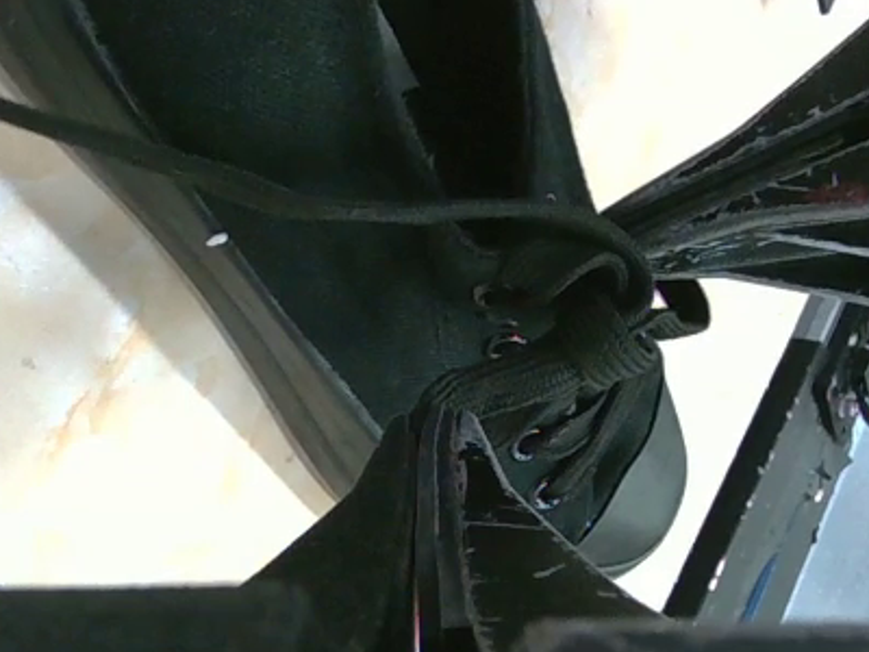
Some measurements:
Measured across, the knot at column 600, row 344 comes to 0.012 m.
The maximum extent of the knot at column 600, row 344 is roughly 0.018 m.
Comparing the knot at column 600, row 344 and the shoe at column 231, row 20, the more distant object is the knot.
